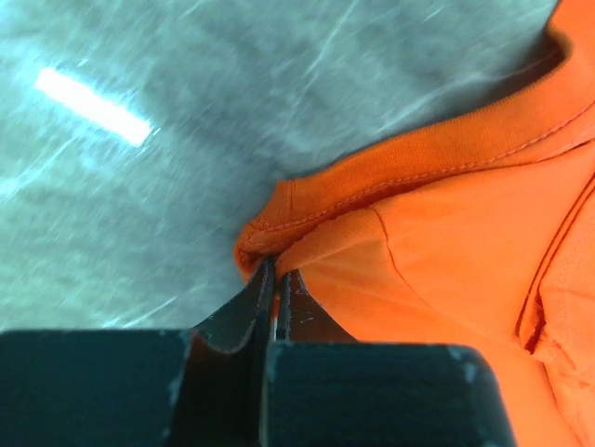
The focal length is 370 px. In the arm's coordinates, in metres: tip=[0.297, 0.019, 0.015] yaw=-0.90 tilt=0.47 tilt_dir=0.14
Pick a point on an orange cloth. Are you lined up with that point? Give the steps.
Orange cloth: pixel (449, 233)
Where the gripper would land: (277, 259)
Gap right in the picture ≈ 0.075 m
Gap up in the picture ≈ 0.008 m
Picture right, in the arm's axes = (cos(yaw), sin(yaw)) = (cos(-0.90), sin(-0.90)) = (0.622, -0.783)
Picture up, in the arm's axes = (-sin(yaw), cos(yaw)) = (0.783, 0.622)
Move = gap right × picture right + gap up × picture up = 0.075 × (0.622, -0.783) + 0.008 × (0.783, 0.622) = (0.053, -0.054) m
Target = tip + move = (0.297, 0.019) + (0.053, -0.054) = (0.350, -0.035) m
Distance to move = √(0.053² + (-0.054)²) = 0.076 m
Lined up (within 0.02 m)? 0.076 ≥ 0.02, so no
